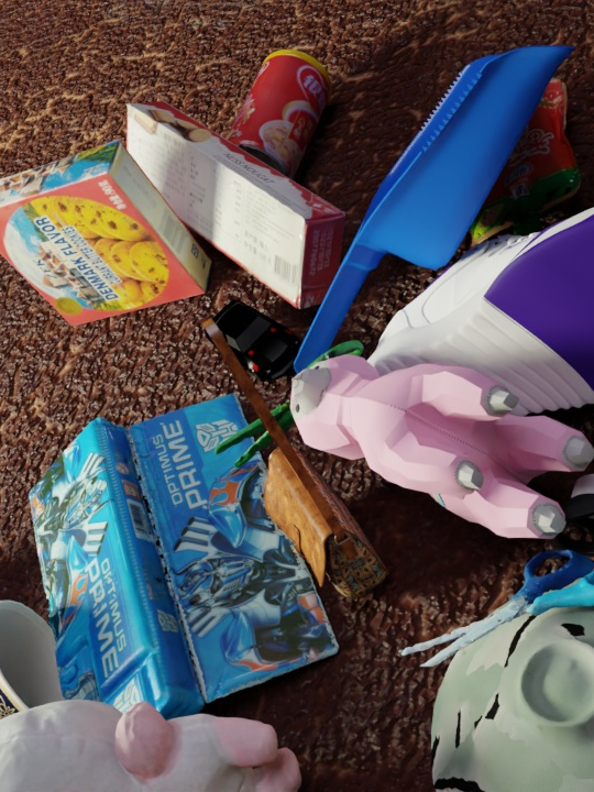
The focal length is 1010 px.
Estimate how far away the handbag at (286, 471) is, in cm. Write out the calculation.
Edges: (201, 325), (381, 582)
Physical span ~ 17.1 cm
Span in the image = sqrt((381 - 201)**2 + (582 - 325)**2) = 314 px
Depth = focal length * physical span / span in the image = 1010 * 17.1 / 314 = 55.0 cm
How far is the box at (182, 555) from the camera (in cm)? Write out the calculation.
Edges: (98, 418), (213, 701)
Physical span ~ 19.7 cm
Span in the image = sqrt((213 - 98)**2 + (701 - 418)**2) = 305 px
Depth = focal length * physical span / span in the image = 1010 * 19.7 / 305 = 65.2 cm
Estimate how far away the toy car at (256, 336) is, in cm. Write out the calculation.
Edges: (220, 310), (293, 373)
Physical span ~ 7.1 cm
Span in the image = sqrt((293 - 220)**2 + (373 - 310)**2) = 96 px
Depth = focal length * physical span / span in the image = 1010 * 7.1 / 96 = 74.7 cm
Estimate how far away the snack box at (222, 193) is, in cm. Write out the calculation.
Edges: (126, 134), (338, 267)
Physical span ~ 20.2 cm
Span in the image = sqrt((338 - 126)**2 + (267 - 134)**2) = 250 px
Depth = focal length * physical span / span in the image = 1010 * 20.2 / 250 = 81.6 cm
